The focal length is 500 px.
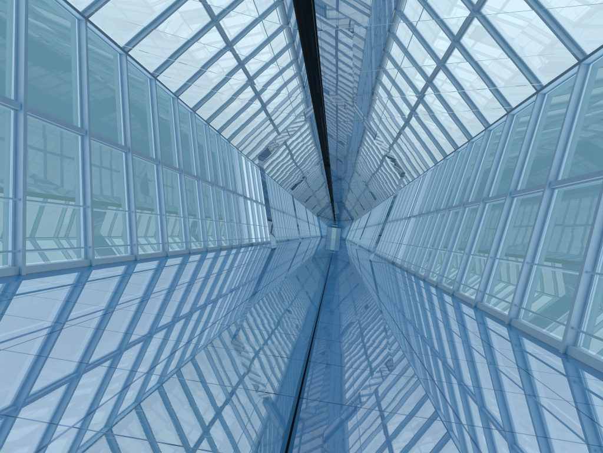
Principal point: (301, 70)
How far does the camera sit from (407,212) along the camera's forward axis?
949 inches

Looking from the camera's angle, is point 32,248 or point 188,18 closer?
point 188,18

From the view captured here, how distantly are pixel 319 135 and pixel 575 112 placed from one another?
24.4 ft

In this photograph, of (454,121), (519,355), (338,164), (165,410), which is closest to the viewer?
(165,410)

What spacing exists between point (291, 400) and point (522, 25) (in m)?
5.77

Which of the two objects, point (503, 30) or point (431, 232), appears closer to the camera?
point (503, 30)

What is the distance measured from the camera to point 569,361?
5.40 metres

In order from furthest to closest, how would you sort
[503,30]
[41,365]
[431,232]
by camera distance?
1. [431,232]
2. [503,30]
3. [41,365]

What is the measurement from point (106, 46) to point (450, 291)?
3483 centimetres

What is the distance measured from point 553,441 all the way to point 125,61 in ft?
35.2

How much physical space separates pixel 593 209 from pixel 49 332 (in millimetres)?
31884

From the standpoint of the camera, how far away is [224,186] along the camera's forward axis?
67.7ft

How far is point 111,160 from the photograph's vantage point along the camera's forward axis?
32.2 m

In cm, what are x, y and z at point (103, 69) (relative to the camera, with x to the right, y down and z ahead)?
(-1526, -8, 3839)

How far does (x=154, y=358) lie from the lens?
360cm

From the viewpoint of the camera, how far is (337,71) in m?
8.42

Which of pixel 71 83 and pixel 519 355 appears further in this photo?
pixel 71 83

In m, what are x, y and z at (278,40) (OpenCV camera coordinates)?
(-0.35, -0.45, 7.44)

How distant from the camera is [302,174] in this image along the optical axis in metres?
26.9

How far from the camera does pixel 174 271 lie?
360 inches

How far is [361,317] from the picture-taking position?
6605 mm

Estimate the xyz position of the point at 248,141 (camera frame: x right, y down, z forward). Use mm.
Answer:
(-2223, 2956, 20799)

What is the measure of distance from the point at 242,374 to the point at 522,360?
3.32 meters
